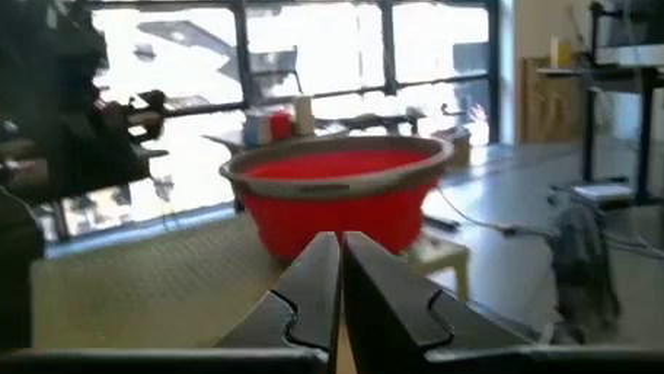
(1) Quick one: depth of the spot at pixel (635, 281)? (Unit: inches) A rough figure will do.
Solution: 95 in
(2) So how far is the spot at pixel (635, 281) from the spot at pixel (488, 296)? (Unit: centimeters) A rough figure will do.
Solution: 75 cm
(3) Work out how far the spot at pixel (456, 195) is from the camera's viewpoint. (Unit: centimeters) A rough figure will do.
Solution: 392 cm
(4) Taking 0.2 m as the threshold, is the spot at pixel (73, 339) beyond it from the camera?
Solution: yes
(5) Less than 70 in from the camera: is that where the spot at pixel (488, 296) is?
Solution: no
